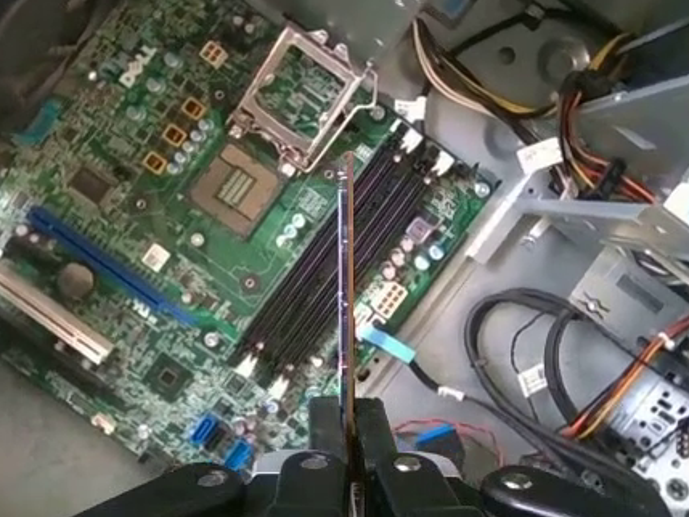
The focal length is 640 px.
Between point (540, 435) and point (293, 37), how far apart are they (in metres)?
0.249

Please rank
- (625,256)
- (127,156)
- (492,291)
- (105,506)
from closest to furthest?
(105,506)
(625,256)
(127,156)
(492,291)

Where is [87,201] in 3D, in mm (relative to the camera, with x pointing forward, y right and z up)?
(346, -144, 32)

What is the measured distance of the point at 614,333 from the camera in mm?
325

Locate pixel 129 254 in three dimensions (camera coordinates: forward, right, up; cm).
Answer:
(35.1, -12.1, 0.2)

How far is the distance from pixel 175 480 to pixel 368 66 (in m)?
0.255

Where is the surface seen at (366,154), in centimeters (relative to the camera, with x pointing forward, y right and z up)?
(35.2, 1.2, 5.8)

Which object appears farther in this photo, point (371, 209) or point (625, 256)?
point (371, 209)

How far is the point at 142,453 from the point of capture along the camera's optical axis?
358 mm

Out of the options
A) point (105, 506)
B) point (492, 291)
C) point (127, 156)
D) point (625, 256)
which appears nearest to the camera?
point (105, 506)

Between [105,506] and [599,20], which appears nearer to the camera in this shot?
[105,506]

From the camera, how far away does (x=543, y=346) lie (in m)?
0.383

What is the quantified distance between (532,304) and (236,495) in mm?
291

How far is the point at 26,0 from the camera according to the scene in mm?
227

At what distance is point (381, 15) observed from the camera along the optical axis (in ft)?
0.798

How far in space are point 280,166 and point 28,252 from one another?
0.149 meters

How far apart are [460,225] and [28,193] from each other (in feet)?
0.799

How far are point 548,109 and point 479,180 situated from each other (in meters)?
0.052

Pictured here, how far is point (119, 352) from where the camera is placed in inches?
14.04

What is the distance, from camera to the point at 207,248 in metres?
0.353

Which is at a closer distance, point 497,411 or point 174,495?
point 174,495

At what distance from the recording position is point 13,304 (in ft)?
1.102

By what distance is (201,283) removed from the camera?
1.166ft
